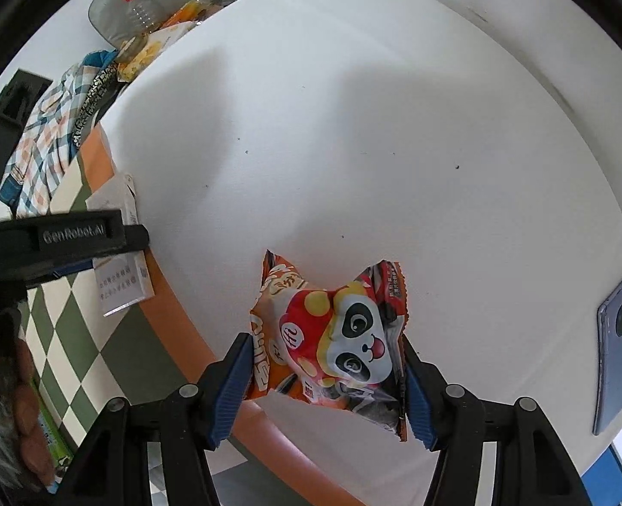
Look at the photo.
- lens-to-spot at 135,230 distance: 16.1 cm
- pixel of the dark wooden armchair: can't see any dark wooden armchair
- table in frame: yes
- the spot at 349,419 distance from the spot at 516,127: 24.7 cm
